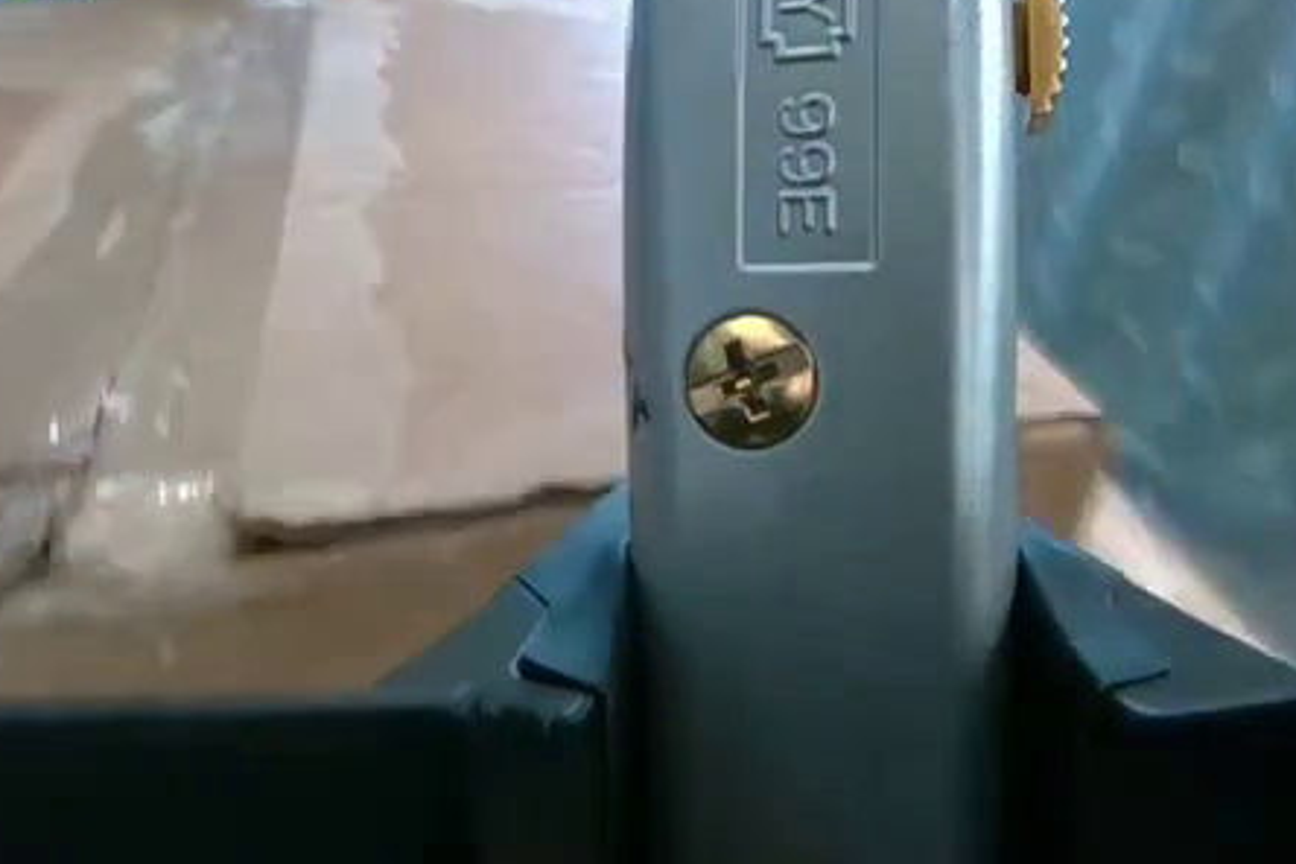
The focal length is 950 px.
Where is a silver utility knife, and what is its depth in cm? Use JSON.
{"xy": [824, 54], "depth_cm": 6.7}
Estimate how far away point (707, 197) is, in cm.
6.8
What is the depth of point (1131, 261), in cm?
153.9
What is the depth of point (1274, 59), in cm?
130.9
